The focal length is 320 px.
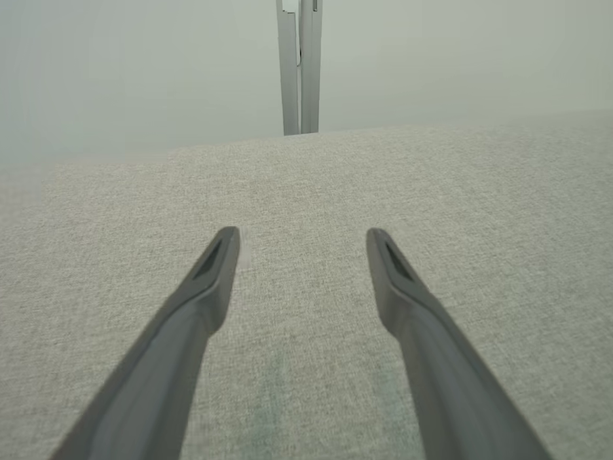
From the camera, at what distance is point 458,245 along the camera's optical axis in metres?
0.204

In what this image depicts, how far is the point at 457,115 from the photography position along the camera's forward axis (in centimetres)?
74.4

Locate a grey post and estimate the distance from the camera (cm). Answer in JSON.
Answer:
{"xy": [299, 61], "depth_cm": 60.0}

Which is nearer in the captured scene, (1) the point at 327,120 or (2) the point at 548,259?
(2) the point at 548,259

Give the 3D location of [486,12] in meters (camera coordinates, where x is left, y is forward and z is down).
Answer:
(-0.356, 0.617, -0.429)

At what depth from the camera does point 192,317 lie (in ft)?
0.237

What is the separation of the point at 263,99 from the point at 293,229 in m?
0.492

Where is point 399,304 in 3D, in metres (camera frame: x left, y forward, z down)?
(-0.024, 0.085, 0.019)

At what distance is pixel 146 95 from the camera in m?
0.571

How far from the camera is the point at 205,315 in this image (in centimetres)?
7.9

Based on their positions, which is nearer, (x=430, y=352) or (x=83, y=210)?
(x=430, y=352)

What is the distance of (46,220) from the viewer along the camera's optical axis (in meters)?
0.231

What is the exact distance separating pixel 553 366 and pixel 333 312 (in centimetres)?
10.2

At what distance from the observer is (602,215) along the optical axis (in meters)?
0.231

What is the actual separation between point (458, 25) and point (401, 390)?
2.373 feet

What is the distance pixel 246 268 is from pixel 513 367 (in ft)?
0.461

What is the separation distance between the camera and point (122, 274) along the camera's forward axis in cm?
18.5

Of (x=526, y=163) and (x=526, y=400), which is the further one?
(x=526, y=163)
